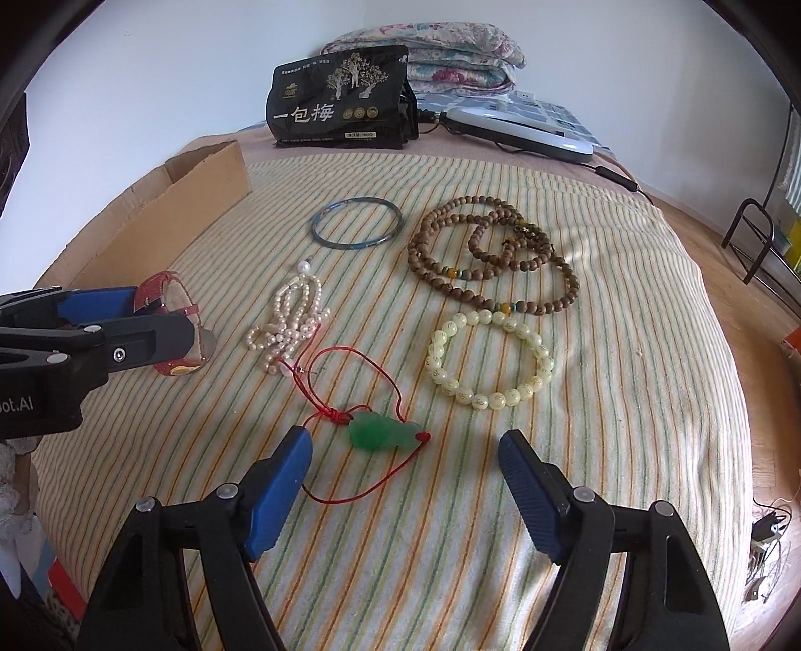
In the image, is the green pendant up or down from the black snack bag at pixel (349, 98)? down
Is the green pendant too wide to fit in a gripper that opens to 2.4 centimeters? (Y/N) N
quick depth q: does the green pendant need to go farther from the cam or closer to the cam to get to the black snack bag at pixel (349, 98)? farther
